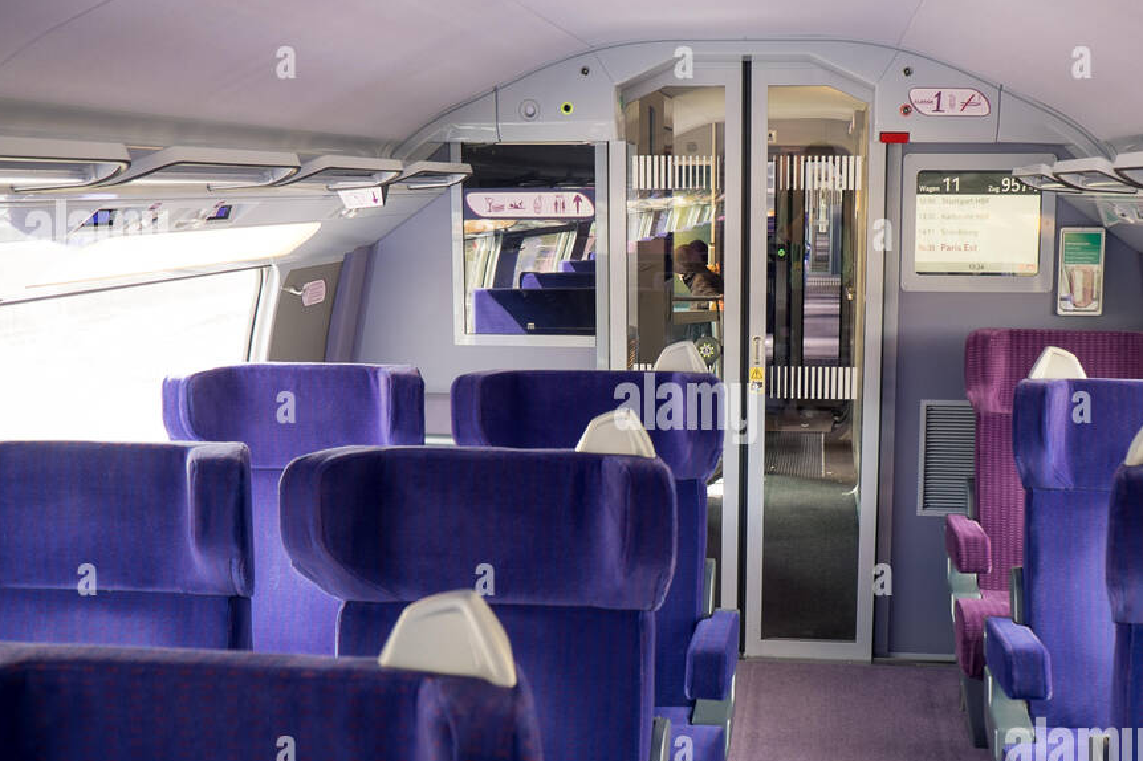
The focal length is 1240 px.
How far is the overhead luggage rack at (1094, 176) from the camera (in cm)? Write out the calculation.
Opposite edges: (1052, 165), (1137, 190)
True size ≈ 31.3 cm
Apparent size = √((1137 − 1052)² + (190 − 165)²) = 89 px
Depth = focal length × true size ÷ apparent size = 1240 × 31.3 ÷ 89 = 436.1 cm
